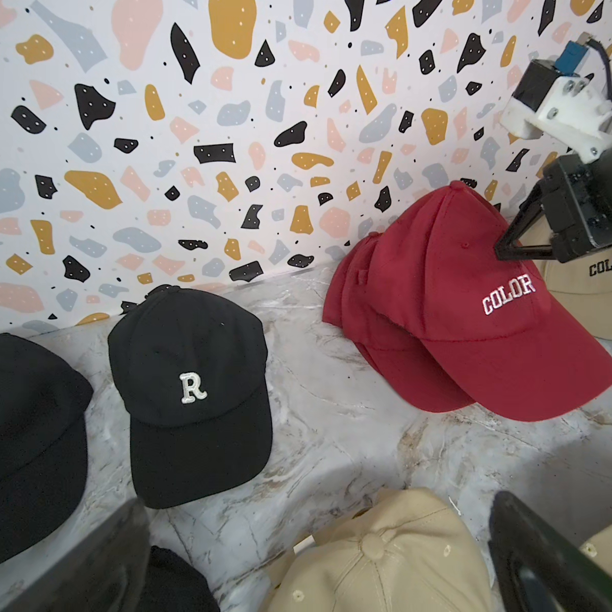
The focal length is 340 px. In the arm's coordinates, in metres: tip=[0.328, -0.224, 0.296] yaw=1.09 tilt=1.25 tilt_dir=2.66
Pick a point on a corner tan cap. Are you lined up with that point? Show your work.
Corner tan cap: at (399, 557)
Where the gripper would land if it went straight down: below the picture
Error right in the picture ≈ 0.055 m
Error up in the picture ≈ 0.025 m
Picture right, in the arm's axes = (cos(yaw), sin(yaw)) = (cos(1.09), sin(1.09)) = (0.462, 0.887)
Picture up, in the arm's axes = (-sin(yaw), cos(yaw)) = (-0.887, 0.462)
Move = error right × picture right + error up × picture up = 0.055 × (0.462, 0.887) + 0.025 × (-0.887, 0.462) = (0.003, 0.060) m
Target = tip + move = (0.328, -0.224) + (0.003, 0.060) = (0.331, -0.164) m
Distance to move = √(0.003² + 0.060²) = 0.060 m
Lined up (within 0.02 m)? 0.060 ≥ 0.02, so no
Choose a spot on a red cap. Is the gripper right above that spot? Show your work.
Red cap: at (474, 304)
Where the gripper would land if it went straight down: below the picture
Error right in the picture ≈ 0.151 m
Error up in the picture ≈ 0.212 m
Picture right, in the arm's axes = (cos(yaw), sin(yaw)) = (cos(1.09), sin(1.09)) = (0.462, 0.887)
Picture up, in the arm's axes = (-sin(yaw), cos(yaw)) = (-0.887, 0.462)
Move = error right × picture right + error up × picture up = 0.151 × (0.462, 0.887) + 0.212 × (-0.887, 0.462) = (-0.118, 0.232) m
Target = tip + move = (0.328, -0.224) + (-0.118, 0.232) = (0.210, 0.008) m
Distance to move = √((-0.118)² + 0.232²) = 0.260 m
Lined up (within 0.02 m)? 0.260 ≥ 0.02, so no
